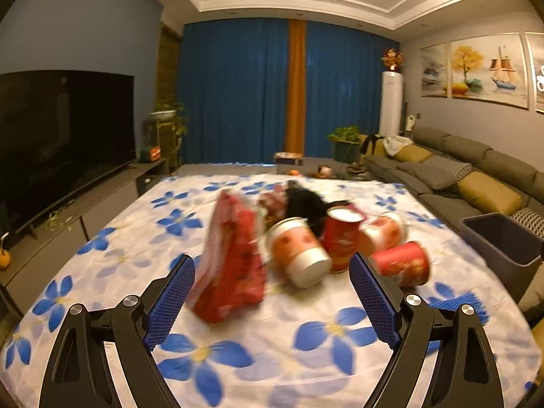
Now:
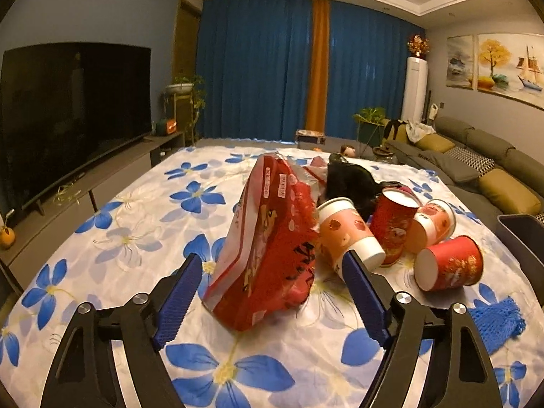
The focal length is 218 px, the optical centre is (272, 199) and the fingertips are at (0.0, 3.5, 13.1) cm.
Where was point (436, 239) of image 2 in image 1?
[386, 246]
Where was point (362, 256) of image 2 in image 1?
[307, 264]
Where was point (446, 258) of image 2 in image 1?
[388, 263]
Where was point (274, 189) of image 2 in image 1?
[229, 216]
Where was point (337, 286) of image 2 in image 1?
[292, 288]
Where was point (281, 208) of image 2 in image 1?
[234, 230]
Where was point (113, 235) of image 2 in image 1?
[110, 255]
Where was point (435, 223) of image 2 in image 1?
[384, 233]
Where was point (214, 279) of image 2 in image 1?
[194, 285]
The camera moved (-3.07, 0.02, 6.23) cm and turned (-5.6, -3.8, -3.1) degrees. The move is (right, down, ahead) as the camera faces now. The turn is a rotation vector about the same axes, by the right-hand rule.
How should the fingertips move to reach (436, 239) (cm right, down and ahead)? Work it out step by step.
In image 1: (386, 246)
Lens distortion: too large to triangulate
Estimated depth: about 23.0 cm
Right of the camera: about 22.4 cm
Down from the camera: about 5.4 cm
Offset = (right, down, depth) - fingertips = (22.4, 5.4, 23.0) - (0.0, 3.5, 13.1) = (22.4, 1.9, 9.9) cm
Between the fingers? no
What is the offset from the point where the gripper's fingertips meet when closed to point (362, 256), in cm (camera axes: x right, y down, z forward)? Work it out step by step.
In image 1: (307, 264)
Lens distortion: too large to triangulate
Estimated depth: about 18.7 cm
Right of the camera: about 8.5 cm
Down from the camera: about 5.3 cm
Offset = (right, down, depth) - fingertips = (8.5, 5.3, 18.7) - (0.0, 3.5, 13.1) = (8.5, 1.8, 5.6) cm
Between the fingers? no
